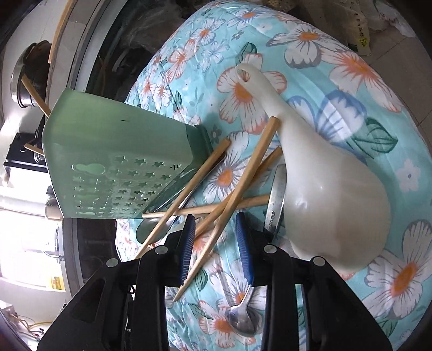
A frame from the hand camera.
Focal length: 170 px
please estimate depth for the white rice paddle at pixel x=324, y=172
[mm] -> Roughly 73 mm.
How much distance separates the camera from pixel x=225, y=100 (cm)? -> It's roughly 13.5 cm from the lens.
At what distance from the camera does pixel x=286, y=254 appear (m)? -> That's 0.072 m.
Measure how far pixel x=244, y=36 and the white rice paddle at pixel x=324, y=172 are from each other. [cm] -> It's about 15.0 cm.
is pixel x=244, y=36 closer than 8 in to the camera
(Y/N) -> Y
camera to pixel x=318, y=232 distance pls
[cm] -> About 7.2 cm.
